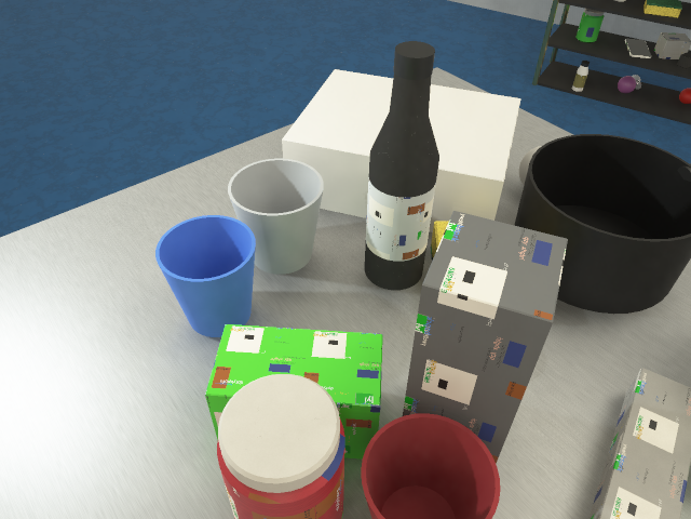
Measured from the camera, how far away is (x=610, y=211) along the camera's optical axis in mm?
654

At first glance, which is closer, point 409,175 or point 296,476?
point 296,476

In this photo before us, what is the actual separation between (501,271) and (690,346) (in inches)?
12.22

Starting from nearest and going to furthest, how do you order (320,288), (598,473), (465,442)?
1. (465,442)
2. (598,473)
3. (320,288)

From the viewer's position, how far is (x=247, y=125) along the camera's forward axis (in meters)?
2.09

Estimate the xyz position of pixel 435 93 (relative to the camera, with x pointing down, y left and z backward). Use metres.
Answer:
(-0.199, -0.108, -0.688)

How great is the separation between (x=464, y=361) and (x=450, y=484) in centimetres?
11.4

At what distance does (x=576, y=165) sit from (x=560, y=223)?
0.15 meters

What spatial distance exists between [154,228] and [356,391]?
0.34 meters

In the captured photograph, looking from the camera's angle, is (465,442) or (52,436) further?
(52,436)

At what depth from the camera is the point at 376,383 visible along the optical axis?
1.312 feet

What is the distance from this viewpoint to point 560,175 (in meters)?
0.63

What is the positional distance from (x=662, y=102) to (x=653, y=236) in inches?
76.37

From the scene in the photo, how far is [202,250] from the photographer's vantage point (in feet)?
1.74

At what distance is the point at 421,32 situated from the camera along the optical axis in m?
2.72

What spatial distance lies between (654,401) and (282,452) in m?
0.30

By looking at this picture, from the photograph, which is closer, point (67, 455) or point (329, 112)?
point (67, 455)

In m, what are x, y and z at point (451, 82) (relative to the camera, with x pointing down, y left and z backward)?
(-0.274, -0.165, -0.889)

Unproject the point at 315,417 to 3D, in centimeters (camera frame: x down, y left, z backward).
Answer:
(9.1, 1.7, -33.0)

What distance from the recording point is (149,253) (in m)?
0.60

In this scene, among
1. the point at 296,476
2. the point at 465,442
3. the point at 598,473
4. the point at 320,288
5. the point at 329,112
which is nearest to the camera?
the point at 296,476

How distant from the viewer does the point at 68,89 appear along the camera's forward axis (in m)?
2.27

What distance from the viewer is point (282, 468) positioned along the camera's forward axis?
30.8 cm
